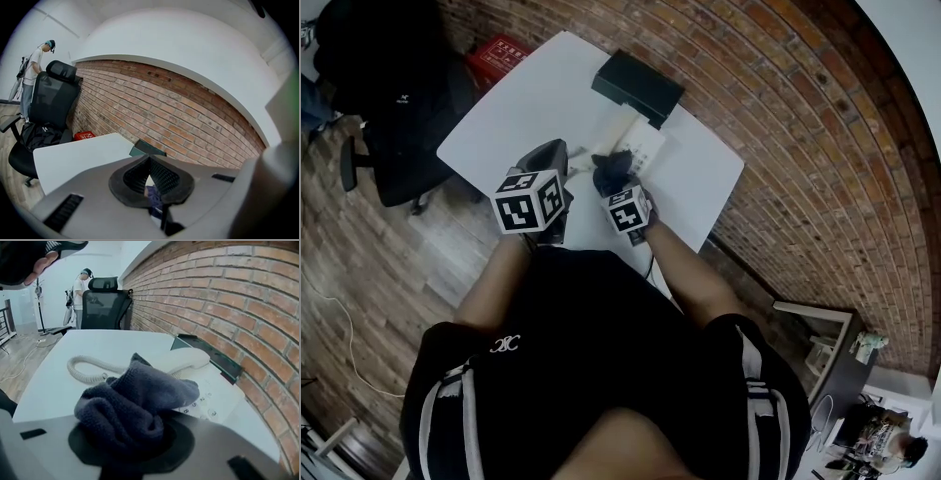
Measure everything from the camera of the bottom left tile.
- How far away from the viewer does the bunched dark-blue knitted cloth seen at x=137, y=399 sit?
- 7.4cm.
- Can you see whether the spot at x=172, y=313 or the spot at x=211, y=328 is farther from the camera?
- The spot at x=172, y=313.
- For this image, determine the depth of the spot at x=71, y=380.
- 14.9cm.
